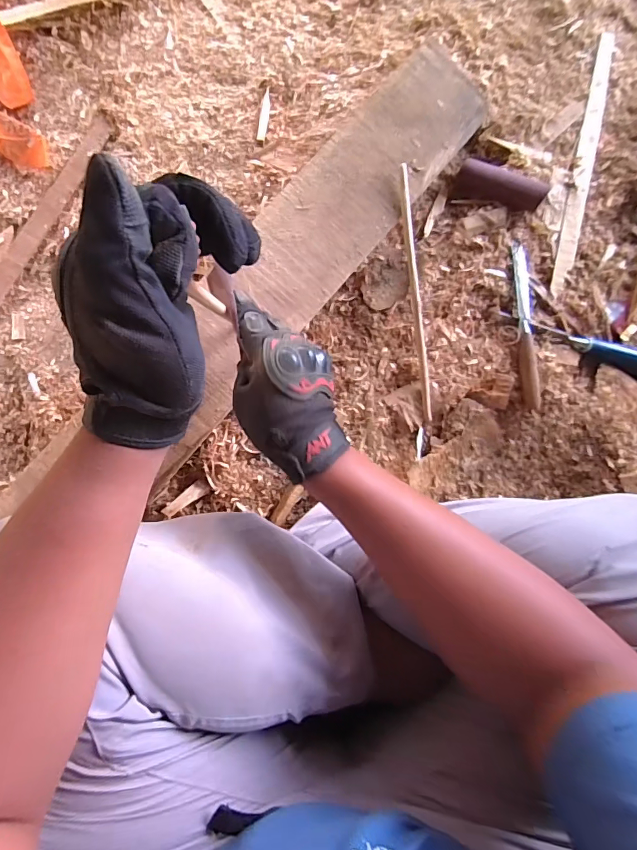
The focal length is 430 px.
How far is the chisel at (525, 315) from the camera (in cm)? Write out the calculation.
Edges: (516, 242), (532, 409)
Physical size ≈ 21.0 cm
Size in the image = √((532 - 516)² + (409 - 242)²) = 168 px
Distance from the camera = focal length × physical size / size in the image = 430 × 21.0 / 168 = 53.8 cm
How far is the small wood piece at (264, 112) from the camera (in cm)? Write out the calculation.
Edges: (268, 88), (259, 142)
Physical size ≈ 7.2 cm
Size in the image = √((268 - 259)² + (142 - 88)²) = 55 px
Distance from the camera = focal length × physical size / size in the image = 430 × 7.2 / 55 = 56.3 cm
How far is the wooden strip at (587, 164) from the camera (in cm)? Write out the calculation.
Edges: (610, 32), (555, 297)
Physical size ≈ 34.9 cm
Size in the image = √((610 - 555)² + (297 - 32)²) = 271 px
Distance from the camera = focal length × physical size / size in the image = 430 × 34.9 / 271 = 55.4 cm
